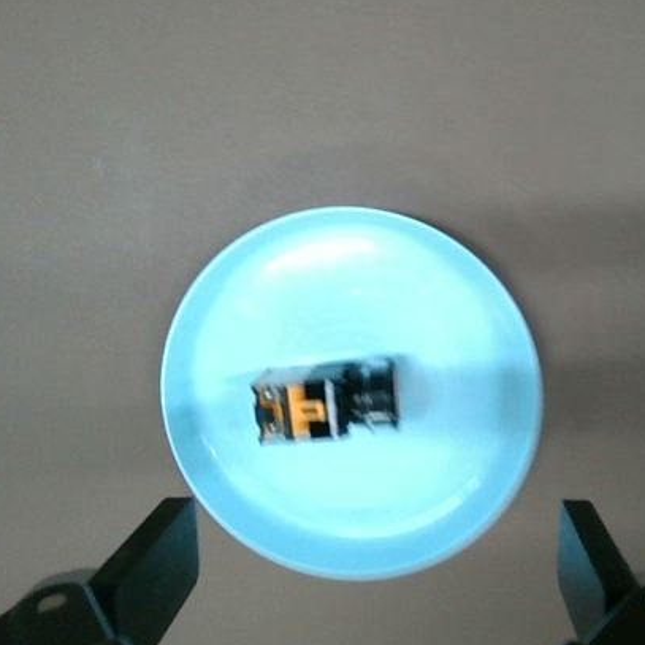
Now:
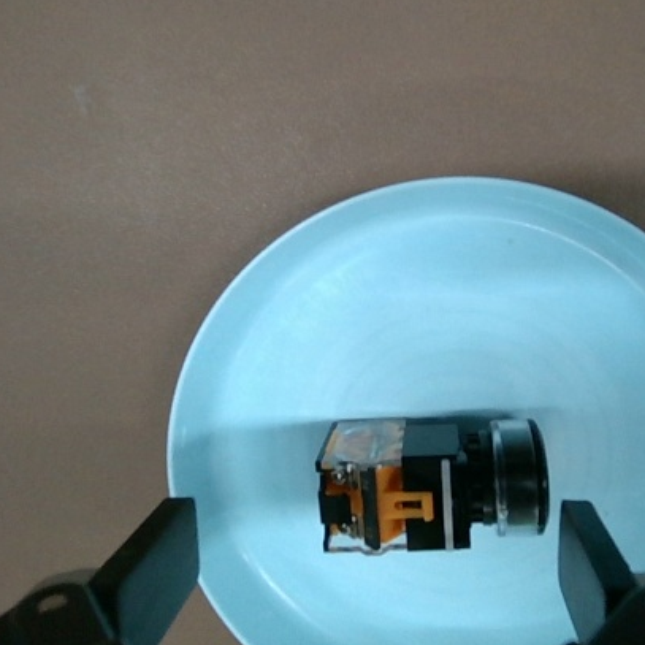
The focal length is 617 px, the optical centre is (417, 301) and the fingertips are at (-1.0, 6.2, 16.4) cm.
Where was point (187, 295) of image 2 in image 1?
[171, 290]
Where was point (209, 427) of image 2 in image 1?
[188, 375]
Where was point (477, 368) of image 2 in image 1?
[360, 329]
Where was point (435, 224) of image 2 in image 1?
[328, 237]
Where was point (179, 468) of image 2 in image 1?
[169, 400]
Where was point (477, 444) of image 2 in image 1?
[353, 371]
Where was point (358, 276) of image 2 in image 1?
[281, 273]
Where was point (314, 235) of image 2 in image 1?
[249, 247]
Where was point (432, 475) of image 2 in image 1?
[321, 389]
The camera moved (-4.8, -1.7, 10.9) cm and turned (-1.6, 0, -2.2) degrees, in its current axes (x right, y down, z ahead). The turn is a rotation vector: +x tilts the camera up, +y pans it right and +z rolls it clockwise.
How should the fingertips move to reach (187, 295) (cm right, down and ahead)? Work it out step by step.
Same point in image 1: (171, 290)
Lens distortion: small
Without the rotation = (171, 290) rotated by (1.6, 0, 2.2) degrees = (172, 263)
Shift in y = 263 - 295 = -32 px
Pixels from centre = 263 - 301 = -38 px
Depth = (focal length × move down - pixels from centre × move ahead) / shift = (617 × (-1.7) - (-38) × 10.9) / (-32) = (-1048.9 - (-414.2)) / (-32) = -634.7 / (-32) = 19.8 cm
Right of the camera = (x - centre x) × depth / focal length = (187 - 417) × 19.8 / 617 = -7.4 cm
Down from the camera = (y - centre y) × depth / focal length = (295 - 301) × 19.8 / 617 = -0.2 cm
From the fingertips = (right, down, depth) - fingertips = (-7.4, -0.2, 19.8) - (-1.0, 6.2, 16.4) = (-6.4, -6.4, 3.4) cm
Would the fingertips close on that exact spot? no
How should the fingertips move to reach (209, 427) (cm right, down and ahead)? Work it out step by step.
Same point in image 1: (188, 375)
Lens distortion: small
Without the rotation = (188, 375) rotated by (1.6, 0, 2.2) degrees = (186, 349)
Shift in y = 349 - 427 = -78 px
Pixels from centre = 349 - 301 = 48 px
Depth = (focal length × move down - pixels from centre × move ahead) / shift = (617 × (-1.7) - 48 × 10.9) / (-78) = (-1048.9 - 523.2) / (-78) = -1572.1 / (-78) = 20.2 cm
Right of the camera = (x - centre x) × depth / focal length = (209 - 417) × 20.2 / 617 = -6.8 cm
Down from the camera = (y - centre y) × depth / focal length = (427 - 301) × 20.2 / 617 = 4.1 cm
From the fingertips = (right, down, depth) - fingertips = (-6.8, 4.1, 20.2) - (-1.0, 6.2, 16.4) = (-5.8, -2.1, 3.8) cm
Would the fingertips close on that exact spot? no
